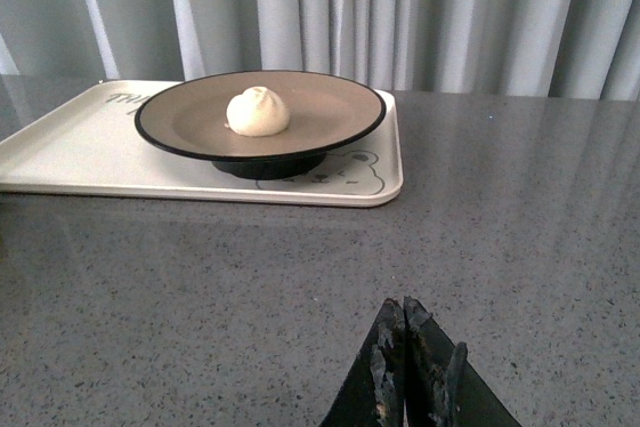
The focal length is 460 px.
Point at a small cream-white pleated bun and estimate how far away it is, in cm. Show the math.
Position in the image: (258, 110)
Opposite edges: (226, 111), (289, 111)
Size in pixels = 289 - 226 = 63 px
True size ≈ 5.9 cm
Depth = focal length · true size / size in pixels = 460 · 5.9 / 63 = 43.1 cm
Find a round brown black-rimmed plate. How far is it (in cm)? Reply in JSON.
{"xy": [331, 113], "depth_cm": 47.5}
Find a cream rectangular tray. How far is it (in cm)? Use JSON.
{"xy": [67, 152], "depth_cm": 45.6}
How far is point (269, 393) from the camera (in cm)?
22.9
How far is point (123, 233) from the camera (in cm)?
34.5
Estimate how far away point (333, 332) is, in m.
0.26
